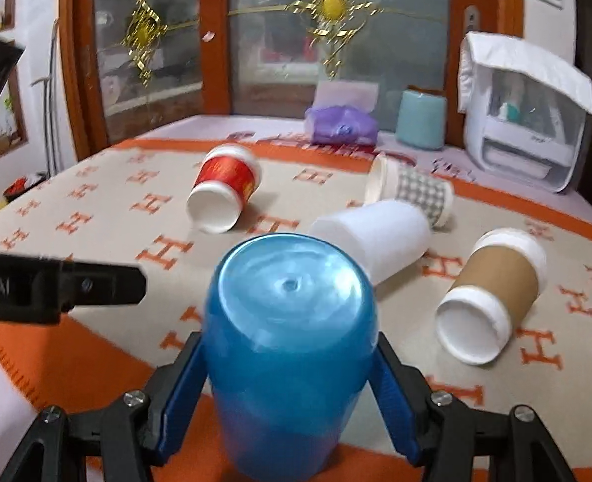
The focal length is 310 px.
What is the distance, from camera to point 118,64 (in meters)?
0.94

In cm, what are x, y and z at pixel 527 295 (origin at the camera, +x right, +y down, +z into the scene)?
(15.9, 3.4, 16.1)

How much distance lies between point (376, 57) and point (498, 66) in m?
0.35

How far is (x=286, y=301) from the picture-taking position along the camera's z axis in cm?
9.1

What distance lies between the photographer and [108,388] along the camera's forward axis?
0.15m

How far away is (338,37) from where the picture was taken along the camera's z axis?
0.67 meters

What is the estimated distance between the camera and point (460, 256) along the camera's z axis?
0.28 metres

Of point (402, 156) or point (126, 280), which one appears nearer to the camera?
point (126, 280)

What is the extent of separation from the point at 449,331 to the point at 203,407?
16.7 cm

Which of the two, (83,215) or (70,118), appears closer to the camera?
(83,215)

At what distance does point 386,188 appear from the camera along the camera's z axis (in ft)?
0.95

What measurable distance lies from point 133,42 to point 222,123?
0.61 m

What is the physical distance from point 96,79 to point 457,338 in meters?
1.49

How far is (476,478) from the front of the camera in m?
0.11

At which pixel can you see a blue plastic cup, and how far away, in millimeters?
[285,362], 79 millimeters

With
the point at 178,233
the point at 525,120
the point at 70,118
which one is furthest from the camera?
the point at 70,118

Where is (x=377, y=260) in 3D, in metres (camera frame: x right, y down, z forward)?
(0.056, 0.013, 0.205)

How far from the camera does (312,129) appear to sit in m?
0.57
